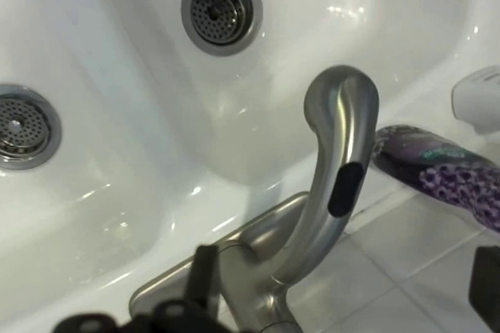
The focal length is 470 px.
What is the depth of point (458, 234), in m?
0.53
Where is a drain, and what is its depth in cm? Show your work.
Pixel: (11, 118)
Edge pixels: (12, 85), (12, 169)
Span in the image = 169 - 85 = 84 px
Physical span ≈ 11.1 cm
Distance from the camera = focal length * physical span / span in the image = 470 * 11.1 / 84 = 62.1 cm
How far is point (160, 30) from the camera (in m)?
0.63
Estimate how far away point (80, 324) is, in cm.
10.6
